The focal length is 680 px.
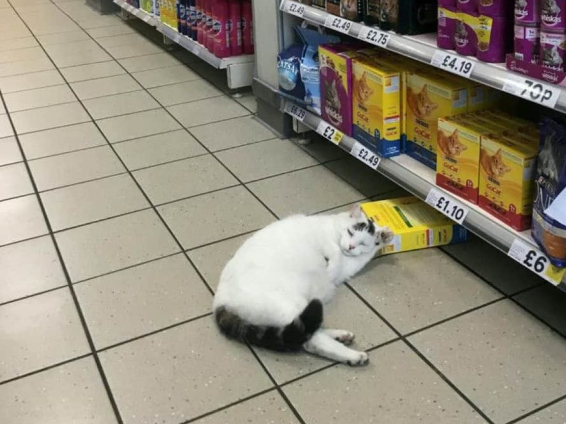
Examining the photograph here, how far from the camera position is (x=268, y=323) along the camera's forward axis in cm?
192

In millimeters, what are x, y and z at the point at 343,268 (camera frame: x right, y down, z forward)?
(205, 193, 2308)

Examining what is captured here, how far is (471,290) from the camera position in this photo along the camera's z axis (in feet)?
7.43

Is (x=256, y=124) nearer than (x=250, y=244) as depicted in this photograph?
No

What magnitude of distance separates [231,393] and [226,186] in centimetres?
136

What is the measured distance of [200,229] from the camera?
2748 millimetres

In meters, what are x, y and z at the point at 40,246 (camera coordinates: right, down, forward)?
(-0.97, 0.14, 2.72)

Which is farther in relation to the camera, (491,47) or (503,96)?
(503,96)

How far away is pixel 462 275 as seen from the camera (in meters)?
2.35

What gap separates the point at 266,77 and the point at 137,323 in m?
1.84

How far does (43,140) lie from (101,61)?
1.62 metres

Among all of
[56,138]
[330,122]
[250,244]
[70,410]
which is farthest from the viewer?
[56,138]

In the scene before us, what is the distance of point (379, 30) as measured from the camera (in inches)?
101

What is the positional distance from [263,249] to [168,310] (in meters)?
0.40

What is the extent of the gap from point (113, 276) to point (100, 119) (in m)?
1.80

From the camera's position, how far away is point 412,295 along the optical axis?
89.1 inches

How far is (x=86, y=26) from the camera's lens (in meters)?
6.40

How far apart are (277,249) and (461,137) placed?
0.72 m

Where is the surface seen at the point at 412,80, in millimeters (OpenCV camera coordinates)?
(484, -493, 2532)

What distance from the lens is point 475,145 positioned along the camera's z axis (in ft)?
7.19

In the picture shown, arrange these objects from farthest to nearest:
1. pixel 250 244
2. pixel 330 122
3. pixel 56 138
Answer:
pixel 56 138
pixel 330 122
pixel 250 244

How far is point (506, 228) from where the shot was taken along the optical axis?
211 centimetres

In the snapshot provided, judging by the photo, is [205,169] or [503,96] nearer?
[503,96]
